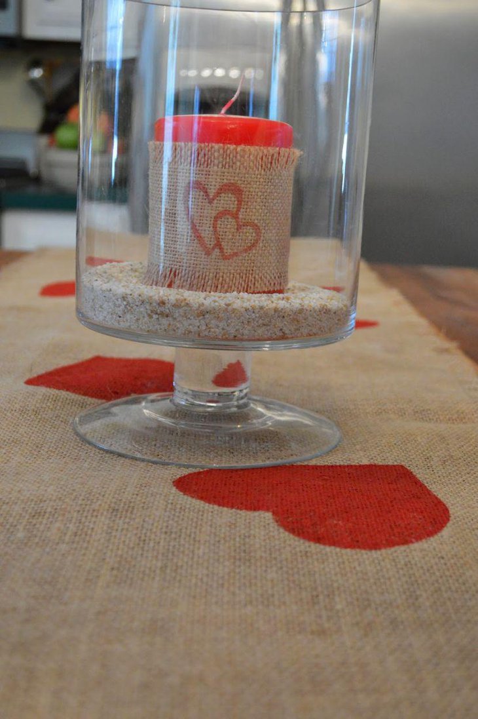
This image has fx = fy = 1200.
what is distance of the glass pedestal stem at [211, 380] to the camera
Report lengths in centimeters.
67.1 centimeters.
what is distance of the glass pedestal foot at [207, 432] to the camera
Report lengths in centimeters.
64.6 centimeters.
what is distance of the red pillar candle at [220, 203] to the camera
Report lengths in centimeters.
61.0 centimeters.
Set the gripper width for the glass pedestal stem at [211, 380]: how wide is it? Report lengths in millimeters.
42 millimeters.
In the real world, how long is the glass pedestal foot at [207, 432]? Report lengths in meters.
0.143 meters.
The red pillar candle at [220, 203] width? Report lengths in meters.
0.072 meters.
